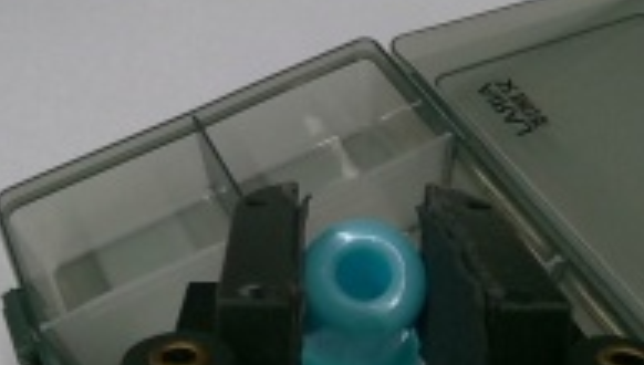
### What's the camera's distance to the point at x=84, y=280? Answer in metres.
roughly 0.238 m

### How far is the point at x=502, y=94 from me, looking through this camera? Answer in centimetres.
roughly 26.0 cm

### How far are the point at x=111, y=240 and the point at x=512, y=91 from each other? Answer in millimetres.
roughly 151 mm

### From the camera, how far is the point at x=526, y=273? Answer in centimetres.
roughly 7.6 cm

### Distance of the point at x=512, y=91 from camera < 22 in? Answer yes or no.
yes

